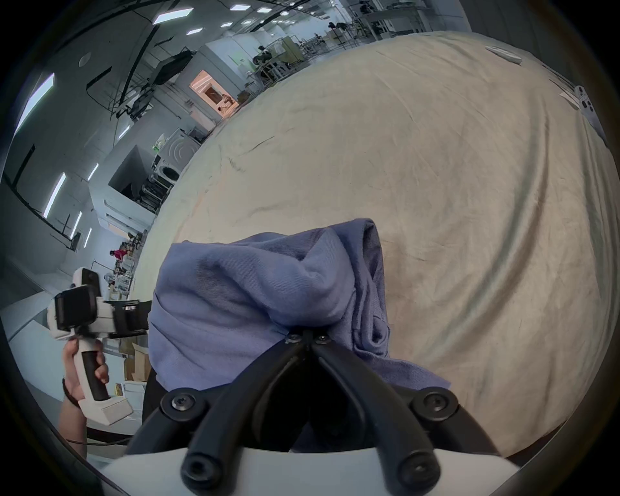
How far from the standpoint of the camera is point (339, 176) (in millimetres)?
151

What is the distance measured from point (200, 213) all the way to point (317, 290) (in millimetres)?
322

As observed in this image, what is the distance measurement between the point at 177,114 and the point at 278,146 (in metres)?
8.38

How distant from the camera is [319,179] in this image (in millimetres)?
162

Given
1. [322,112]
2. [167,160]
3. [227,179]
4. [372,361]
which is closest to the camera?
[372,361]

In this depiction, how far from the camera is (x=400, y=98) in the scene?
0.15 m

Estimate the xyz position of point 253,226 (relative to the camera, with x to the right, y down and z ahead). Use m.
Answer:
(-0.060, -0.023, 0.186)

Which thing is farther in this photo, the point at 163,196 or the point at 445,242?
the point at 163,196

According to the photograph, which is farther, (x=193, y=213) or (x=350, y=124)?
(x=193, y=213)

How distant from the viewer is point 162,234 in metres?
0.50

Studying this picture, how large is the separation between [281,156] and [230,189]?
0.337 ft

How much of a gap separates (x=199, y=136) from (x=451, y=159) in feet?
27.70

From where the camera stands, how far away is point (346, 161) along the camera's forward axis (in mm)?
154

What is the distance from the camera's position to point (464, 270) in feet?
0.24

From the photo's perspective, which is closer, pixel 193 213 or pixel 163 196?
pixel 193 213

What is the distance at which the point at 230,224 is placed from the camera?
0.709ft

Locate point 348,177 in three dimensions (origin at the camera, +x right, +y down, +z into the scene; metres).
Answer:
(0.032, -0.060, 0.144)

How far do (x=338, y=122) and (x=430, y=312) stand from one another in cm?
22.2

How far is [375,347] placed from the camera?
0.08m

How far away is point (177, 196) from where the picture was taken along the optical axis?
59.7cm

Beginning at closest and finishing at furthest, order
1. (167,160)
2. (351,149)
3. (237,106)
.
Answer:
(351,149) < (167,160) < (237,106)

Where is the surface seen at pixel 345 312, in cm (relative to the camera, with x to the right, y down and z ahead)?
(1.8, 3.3, 9.1)
